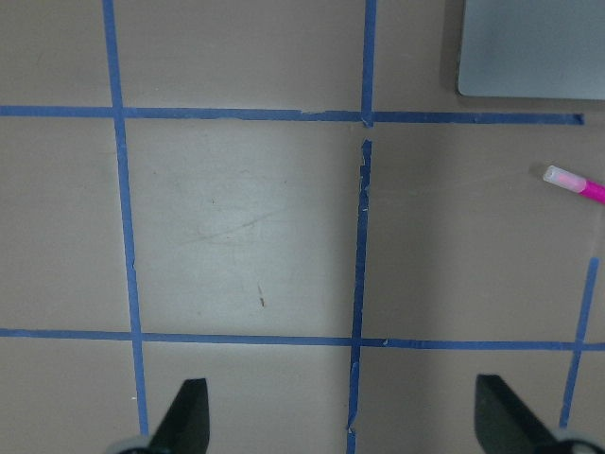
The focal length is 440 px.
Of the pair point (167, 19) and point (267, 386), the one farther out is point (267, 386).
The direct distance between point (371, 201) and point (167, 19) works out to 26cm.
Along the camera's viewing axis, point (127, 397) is 50cm out.
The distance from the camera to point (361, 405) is 50cm.
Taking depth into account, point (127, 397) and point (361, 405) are 27cm apart.
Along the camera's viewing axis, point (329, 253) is 45cm out.
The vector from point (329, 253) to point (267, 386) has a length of 17cm.
